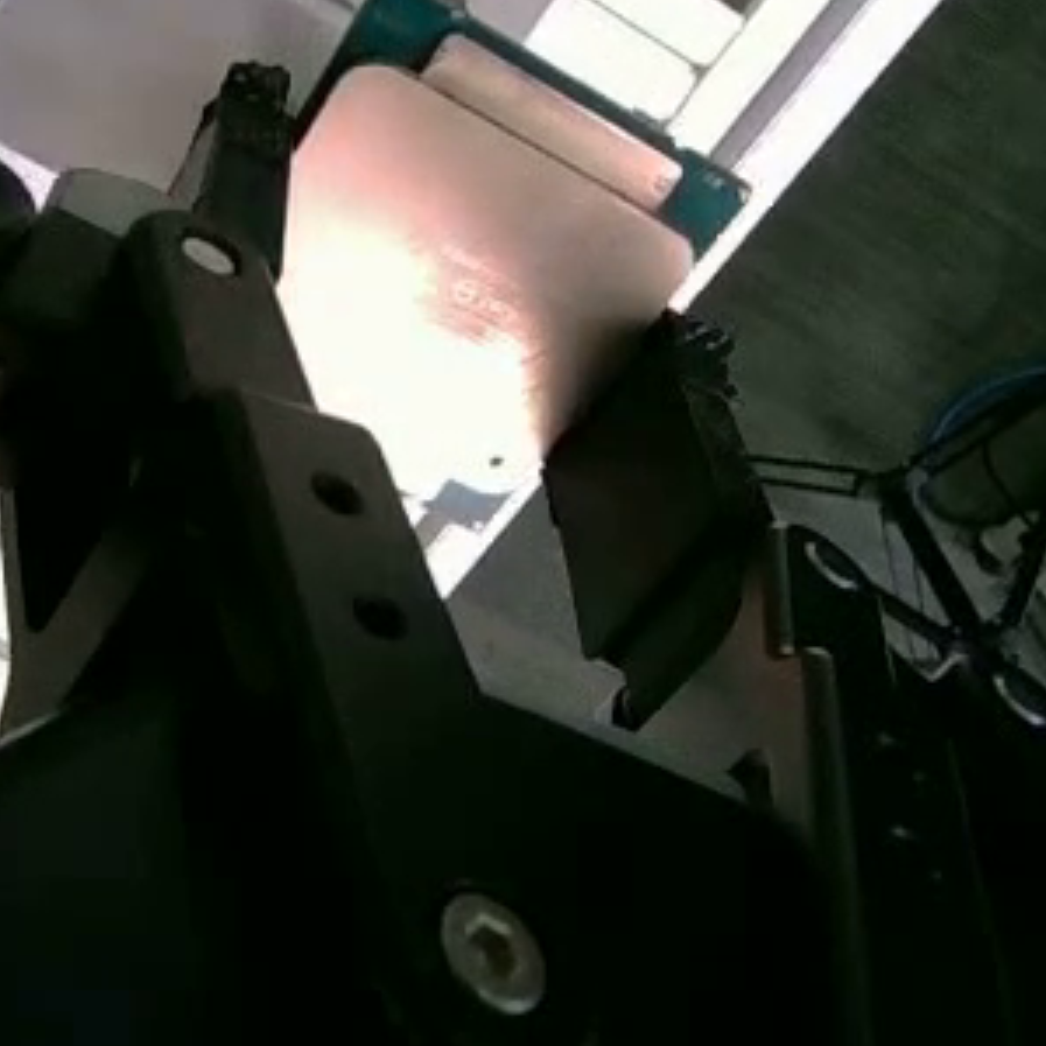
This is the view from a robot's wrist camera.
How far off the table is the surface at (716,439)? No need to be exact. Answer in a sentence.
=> Its height is 20 cm.
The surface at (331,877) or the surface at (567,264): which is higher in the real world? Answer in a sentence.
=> It's the surface at (331,877).
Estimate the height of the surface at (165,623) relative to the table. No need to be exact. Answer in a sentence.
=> It's 25 cm up.
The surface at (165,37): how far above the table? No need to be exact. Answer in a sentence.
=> It's 0 cm up.
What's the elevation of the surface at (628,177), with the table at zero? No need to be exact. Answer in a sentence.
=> It's 19 cm up.
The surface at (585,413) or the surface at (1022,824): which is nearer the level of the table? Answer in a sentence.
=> The surface at (585,413) is lower.
